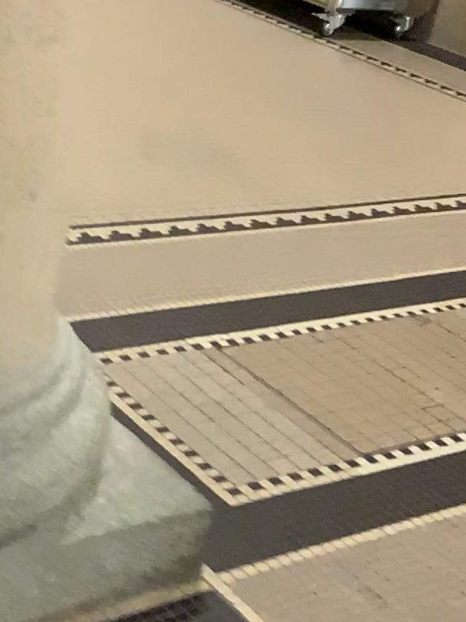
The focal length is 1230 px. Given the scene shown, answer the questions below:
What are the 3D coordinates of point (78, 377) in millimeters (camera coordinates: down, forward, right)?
(84, 1542, -194)

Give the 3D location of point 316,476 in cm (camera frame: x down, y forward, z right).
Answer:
(25, 187, 13)

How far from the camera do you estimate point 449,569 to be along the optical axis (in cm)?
172

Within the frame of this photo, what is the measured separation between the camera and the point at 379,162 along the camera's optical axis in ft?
11.7

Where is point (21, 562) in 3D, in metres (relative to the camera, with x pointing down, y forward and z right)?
(0.28, 1.38, -0.24)

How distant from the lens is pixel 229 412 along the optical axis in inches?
78.9

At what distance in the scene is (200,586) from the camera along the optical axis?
1.56 m

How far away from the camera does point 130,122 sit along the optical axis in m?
3.46

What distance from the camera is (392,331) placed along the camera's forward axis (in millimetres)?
2457

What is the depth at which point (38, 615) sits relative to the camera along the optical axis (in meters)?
1.40

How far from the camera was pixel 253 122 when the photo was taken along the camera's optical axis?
3705 millimetres

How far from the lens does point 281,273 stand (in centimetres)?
264
